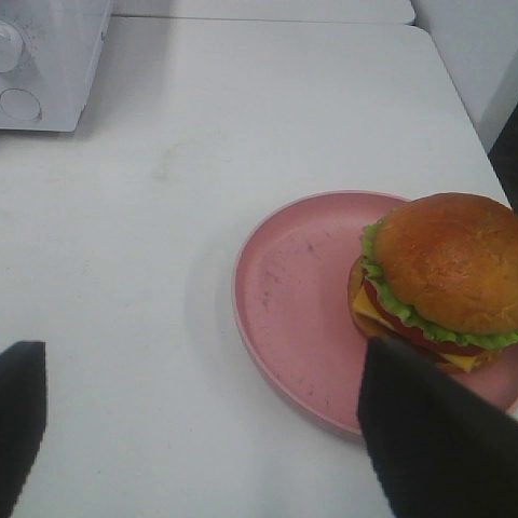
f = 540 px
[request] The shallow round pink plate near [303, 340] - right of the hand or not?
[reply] yes
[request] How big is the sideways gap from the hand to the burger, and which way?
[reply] right 5.6 in
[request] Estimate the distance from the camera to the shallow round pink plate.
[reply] 15.0 in
